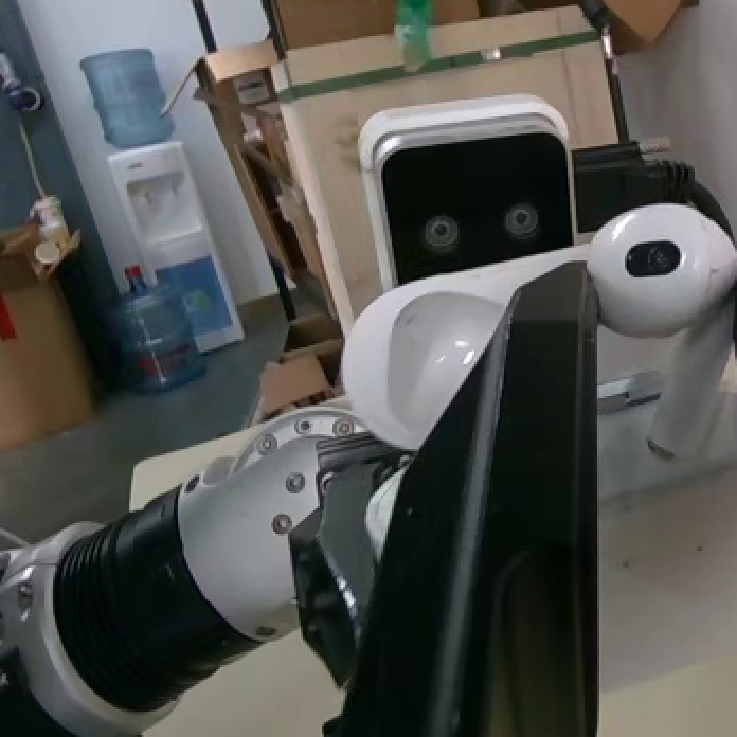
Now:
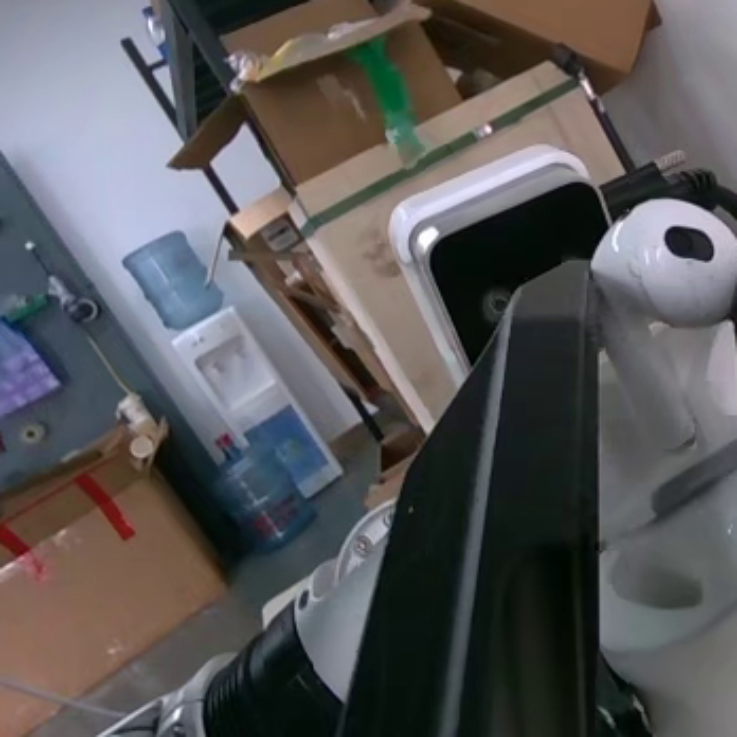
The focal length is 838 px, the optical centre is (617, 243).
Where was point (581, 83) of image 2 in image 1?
[602, 38]
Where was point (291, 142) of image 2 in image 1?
[295, 4]
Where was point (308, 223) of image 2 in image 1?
[288, 90]
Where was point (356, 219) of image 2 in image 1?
[339, 102]
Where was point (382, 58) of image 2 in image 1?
out of view
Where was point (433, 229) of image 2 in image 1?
moved
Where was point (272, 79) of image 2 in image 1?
out of view
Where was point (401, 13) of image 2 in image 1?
out of view
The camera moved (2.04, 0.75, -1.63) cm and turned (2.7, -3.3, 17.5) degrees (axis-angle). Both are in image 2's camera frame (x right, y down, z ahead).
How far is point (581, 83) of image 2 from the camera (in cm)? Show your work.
In image 1: (602, 38)
Lens distortion: small
With the camera's turn undone = (602, 38) rotated by (-2.7, 3.3, -17.5) degrees = (595, 86)
Shift in x = 595 - 581 = 14 px
Pixels from centre = 595 - 617 = -22 px
Depth = (focal length * move right - pixels from centre * move ahead) / shift = (838 * 2.04 - (-22) * (-1.63)) / 14 = (1709.52 - 35.86) / 14 = 1673.66 / 14 = 119.5 cm
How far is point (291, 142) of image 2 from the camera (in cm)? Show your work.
In image 1: (295, 4)
Lens distortion: small
With the camera's turn undone = (295, 4) rotated by (-2.7, 3.3, -17.5) degrees = (302, 147)
Shift in x = 302 - 291 = 11 px
Pixels from centre = 302 - 617 = -315 px
Depth = (focal length * move right - pixels from centre * move ahead) / shift = (838 * 2.04 - (-315) * (-1.63)) / 11 = (1709.52 - 513.45) / 11 = 1196.07 / 11 = 108.7 cm
